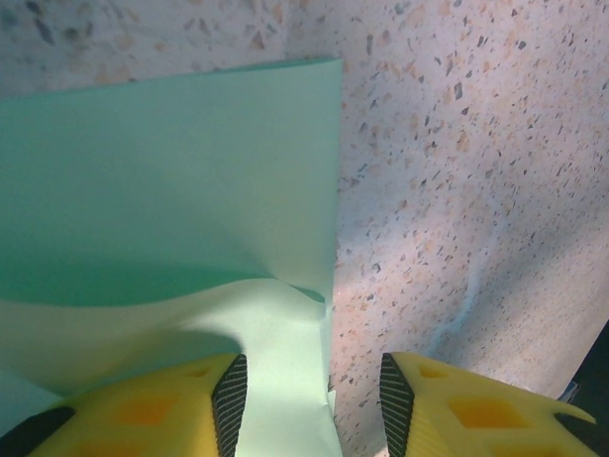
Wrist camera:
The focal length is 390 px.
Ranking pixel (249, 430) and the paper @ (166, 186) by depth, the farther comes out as pixel (249, 430).
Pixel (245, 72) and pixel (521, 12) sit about 8.3 centimeters from each other.
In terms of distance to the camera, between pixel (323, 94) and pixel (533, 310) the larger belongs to pixel (533, 310).
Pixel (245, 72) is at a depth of 6.3 centimeters.
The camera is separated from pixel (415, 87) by 8.9 centimeters.
